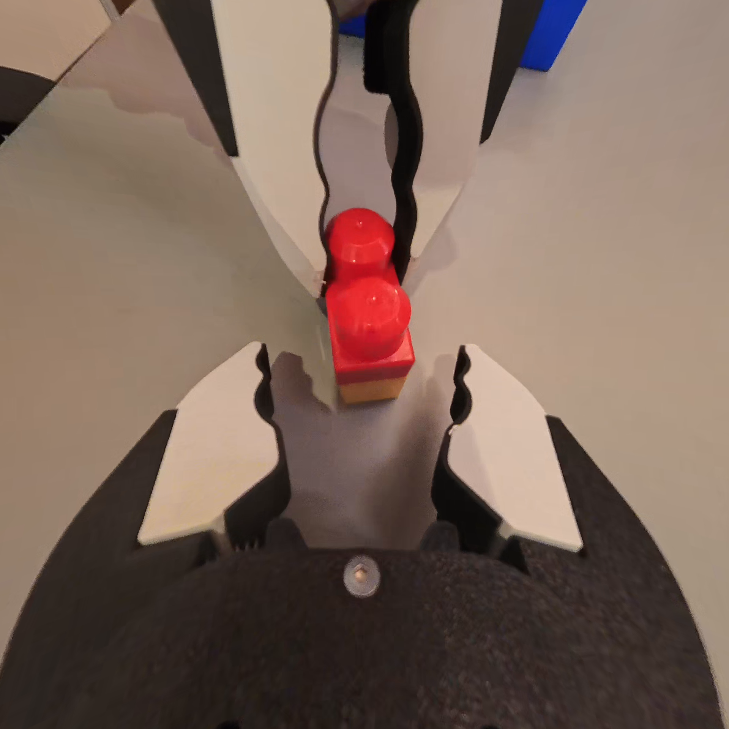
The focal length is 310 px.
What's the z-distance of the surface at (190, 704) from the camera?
The depth is 0.037 meters.
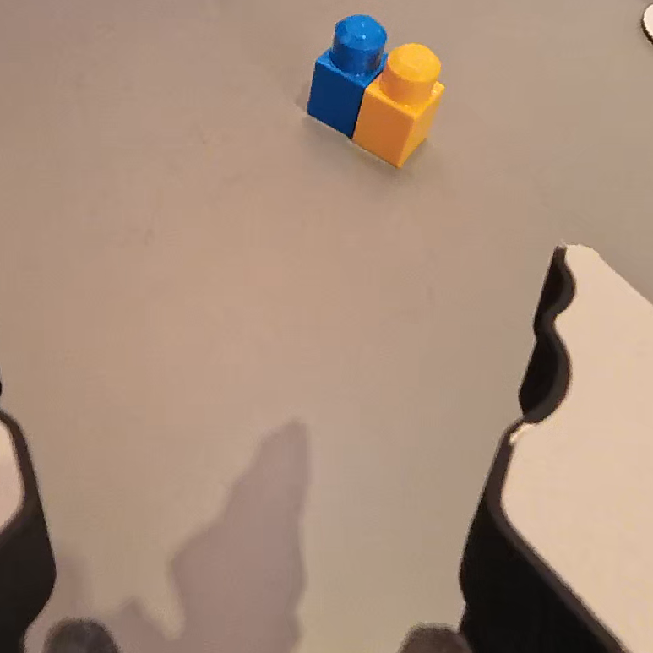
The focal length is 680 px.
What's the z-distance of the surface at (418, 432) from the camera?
The depth is 0.301 meters.
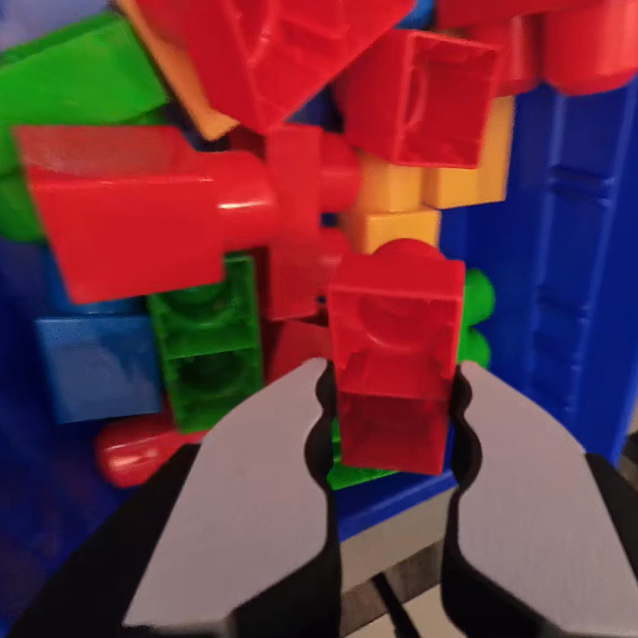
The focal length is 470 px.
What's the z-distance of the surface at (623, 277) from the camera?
The depth is 0.157 meters.
